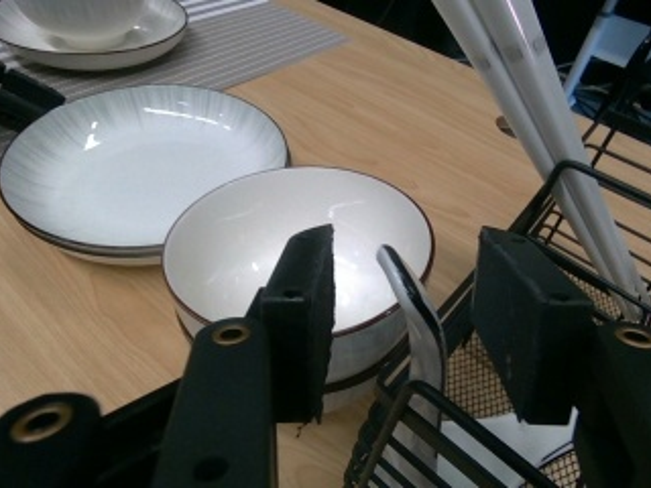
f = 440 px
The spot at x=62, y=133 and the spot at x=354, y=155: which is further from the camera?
Looks like the spot at x=354, y=155.

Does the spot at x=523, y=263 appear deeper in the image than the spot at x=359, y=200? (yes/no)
No

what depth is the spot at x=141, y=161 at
34.4 cm.

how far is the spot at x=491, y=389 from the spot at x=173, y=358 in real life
My estimate is 17.8 cm.

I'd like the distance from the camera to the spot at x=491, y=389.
Somewhere near 24.5 cm.

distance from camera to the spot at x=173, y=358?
Around 24.8 cm.

